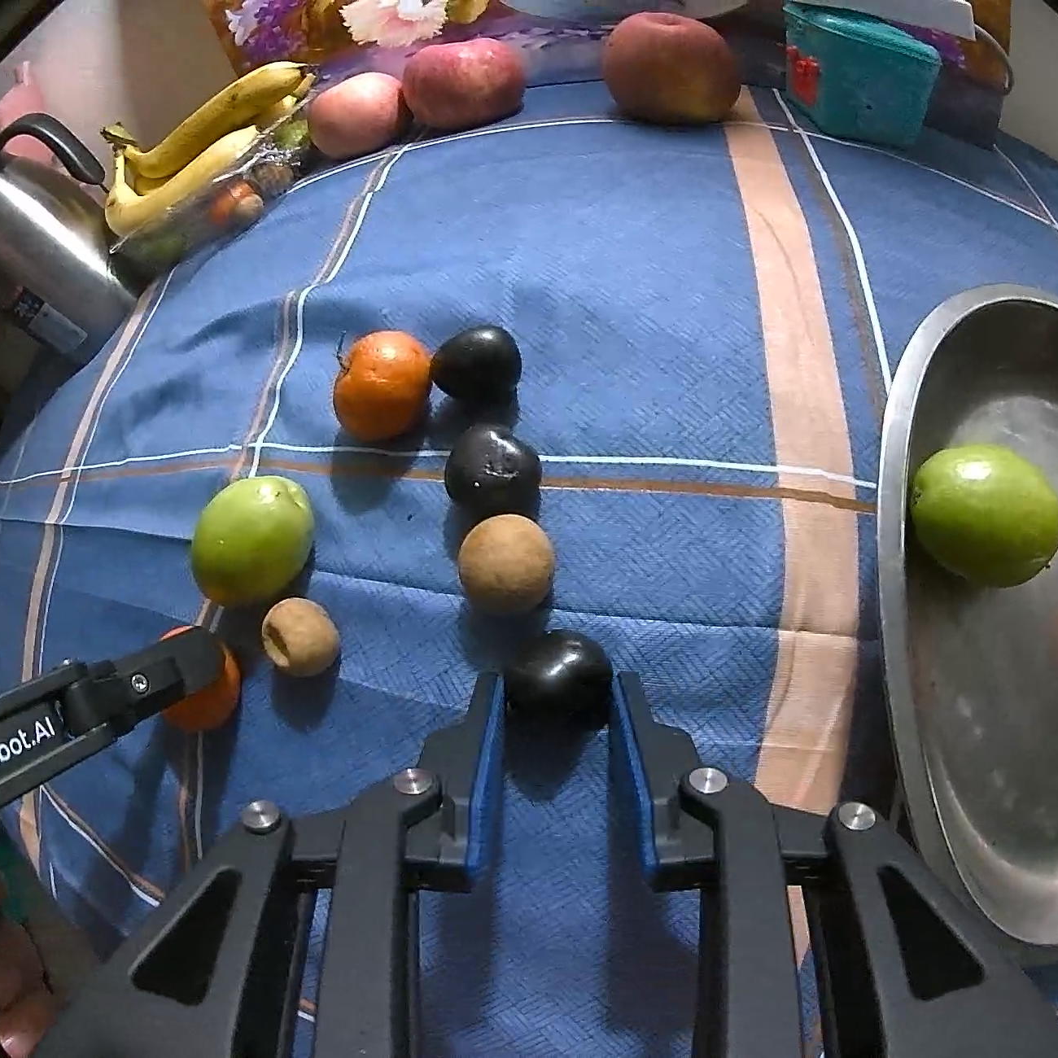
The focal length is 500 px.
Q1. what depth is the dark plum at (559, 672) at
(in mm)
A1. 118 mm

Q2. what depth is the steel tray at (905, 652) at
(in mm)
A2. 89 mm

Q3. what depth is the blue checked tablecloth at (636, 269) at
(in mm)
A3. 161 mm

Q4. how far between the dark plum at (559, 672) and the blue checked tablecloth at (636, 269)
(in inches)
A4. 5.7 in

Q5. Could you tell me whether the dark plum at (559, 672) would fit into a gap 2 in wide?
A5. yes

